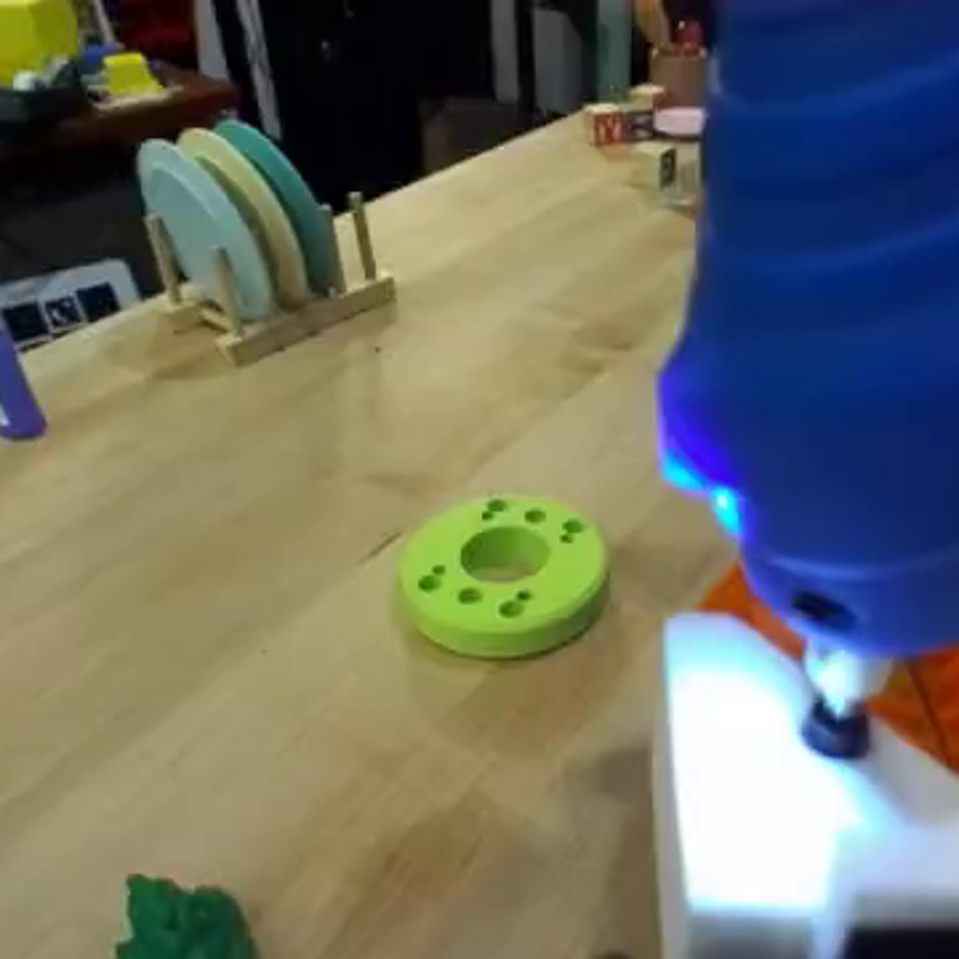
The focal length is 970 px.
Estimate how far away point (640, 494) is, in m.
0.48
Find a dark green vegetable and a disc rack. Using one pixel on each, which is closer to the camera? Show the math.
Dark green vegetable: at (179, 917), depth ≈ 27.5 cm
Disc rack: at (259, 227), depth ≈ 56.1 cm
Depths: 27.5 < 56.1
Answer: dark green vegetable
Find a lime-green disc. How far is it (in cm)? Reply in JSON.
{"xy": [504, 576], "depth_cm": 42.9}
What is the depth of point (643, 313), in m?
0.65
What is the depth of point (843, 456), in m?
0.11
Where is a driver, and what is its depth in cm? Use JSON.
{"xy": [949, 294], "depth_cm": 10.0}
